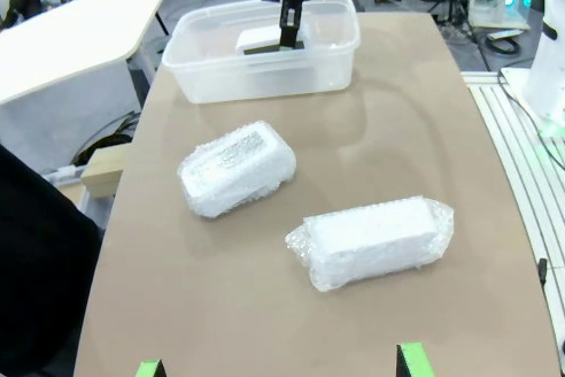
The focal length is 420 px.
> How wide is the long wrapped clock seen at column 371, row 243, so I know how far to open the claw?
I'd put it at 8.1 centimetres.
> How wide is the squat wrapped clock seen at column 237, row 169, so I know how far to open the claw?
I'd put it at 10.1 centimetres.
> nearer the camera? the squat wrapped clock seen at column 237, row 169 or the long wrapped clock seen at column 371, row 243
The long wrapped clock is closer to the camera.
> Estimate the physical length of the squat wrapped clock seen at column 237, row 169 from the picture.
Maybe 15.1 centimetres.
